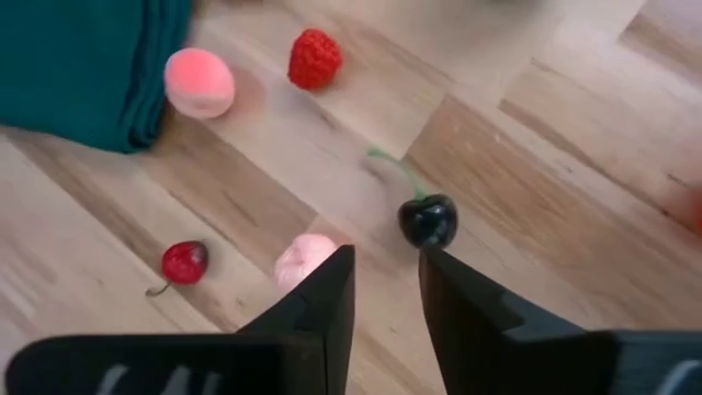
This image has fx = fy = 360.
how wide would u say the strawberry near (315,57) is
about 0.023 m
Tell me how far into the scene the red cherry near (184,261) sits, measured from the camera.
about 0.181 m
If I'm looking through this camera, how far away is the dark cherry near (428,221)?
about 0.150 m
